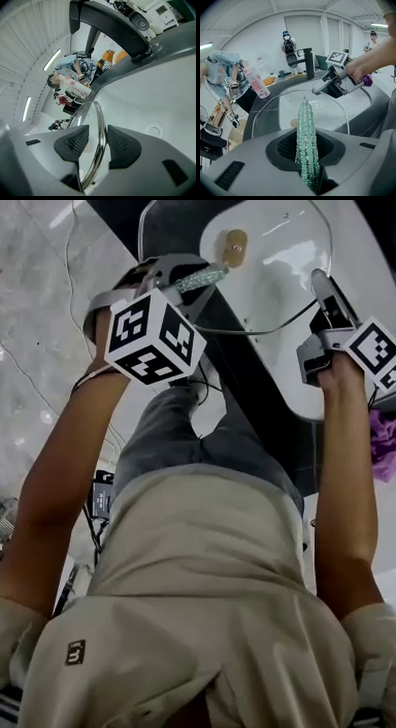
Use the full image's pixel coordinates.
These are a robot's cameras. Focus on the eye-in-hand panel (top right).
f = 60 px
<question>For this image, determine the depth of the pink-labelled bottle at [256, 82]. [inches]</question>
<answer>10.0</answer>
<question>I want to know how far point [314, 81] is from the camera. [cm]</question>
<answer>35.2</answer>
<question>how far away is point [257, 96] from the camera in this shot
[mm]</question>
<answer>352</answer>
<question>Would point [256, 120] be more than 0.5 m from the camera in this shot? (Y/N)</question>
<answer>N.</answer>
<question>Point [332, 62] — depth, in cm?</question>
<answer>16.1</answer>
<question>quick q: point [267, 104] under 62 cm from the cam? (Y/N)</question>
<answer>Y.</answer>
